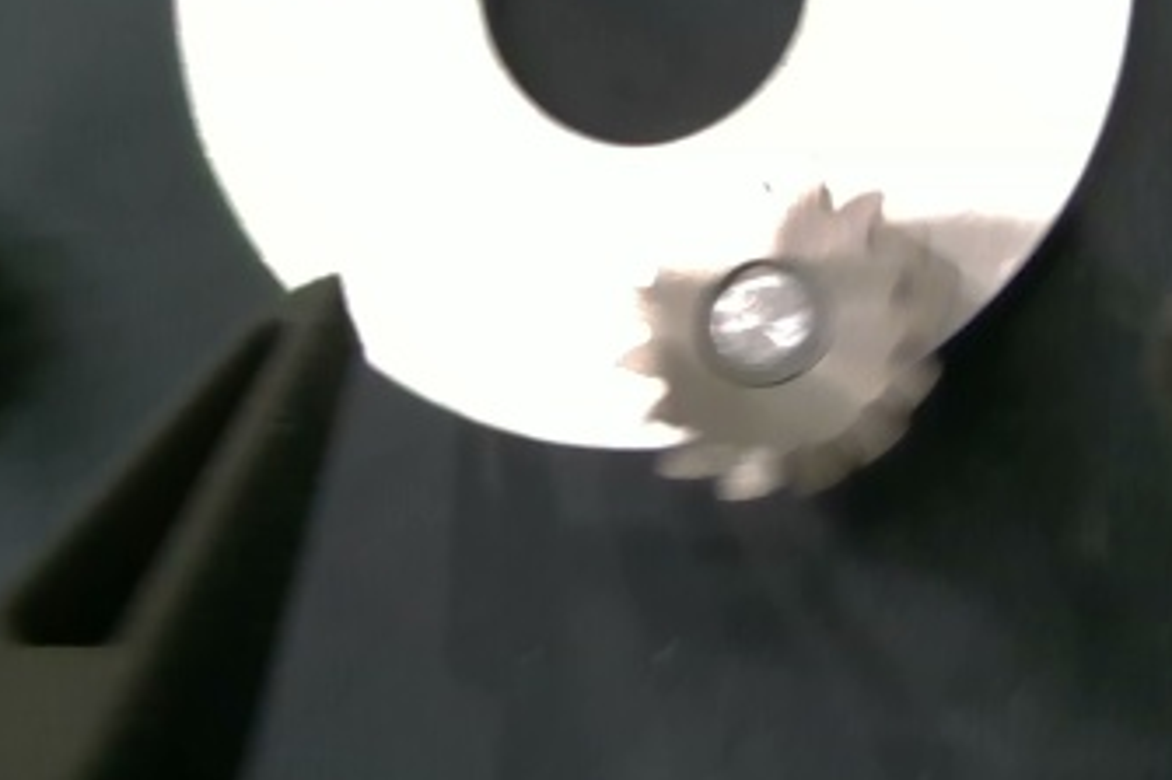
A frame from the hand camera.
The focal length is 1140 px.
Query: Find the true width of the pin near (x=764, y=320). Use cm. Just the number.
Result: 1.5
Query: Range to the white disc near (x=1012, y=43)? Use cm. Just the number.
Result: 15.9
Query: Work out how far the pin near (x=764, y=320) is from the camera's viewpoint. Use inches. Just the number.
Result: 5.3
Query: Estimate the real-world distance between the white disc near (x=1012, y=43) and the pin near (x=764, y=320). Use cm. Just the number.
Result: 5.9
